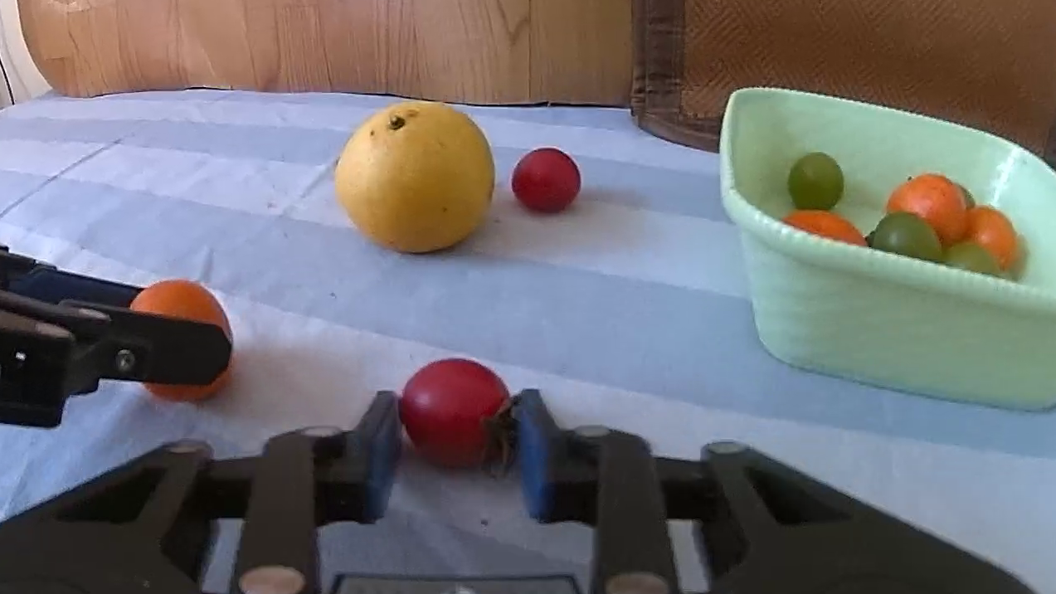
### If the camera fired its flash, would the big yellow fruit seen at (415, 188) catch more of that light than the small red fruit seen at (454, 412)?
a) no
b) yes
a

### If y coordinates were measured upward from the bottom edge of the photo, which of the small red fruit seen at (454, 412) or the big yellow fruit seen at (415, 188) would have the smaller y?
a) the big yellow fruit
b) the small red fruit
b

### If the camera pans steadily, which direction, right or left, keeps the green basin seen at (883, 309) in view the longest?
a) left
b) right
b

### Would the big yellow fruit seen at (415, 188) need a longer hook than the small red fruit seen at (454, 412) to pull it in to the camera?
a) yes
b) no
a

